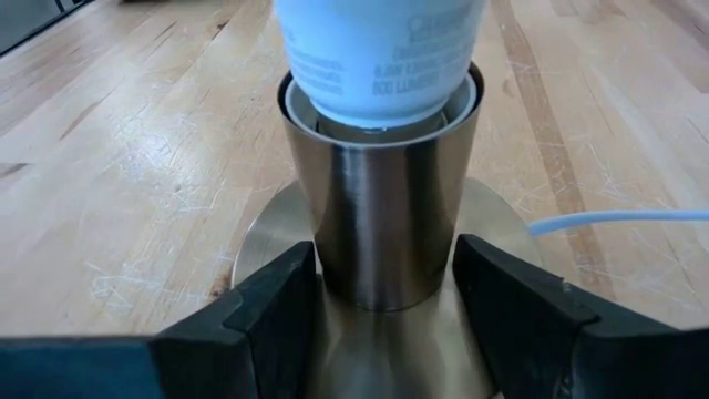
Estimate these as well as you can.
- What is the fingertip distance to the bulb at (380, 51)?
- 69 millimeters.
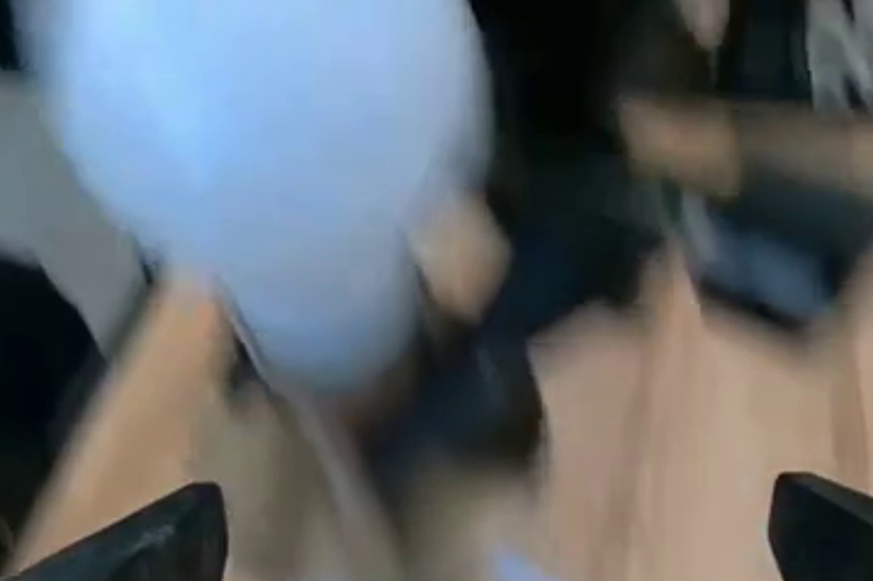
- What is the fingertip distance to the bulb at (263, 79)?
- 70 millimeters.
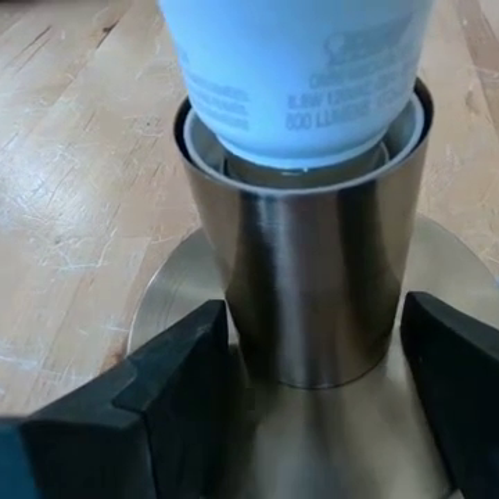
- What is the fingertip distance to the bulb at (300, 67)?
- 70 millimeters.
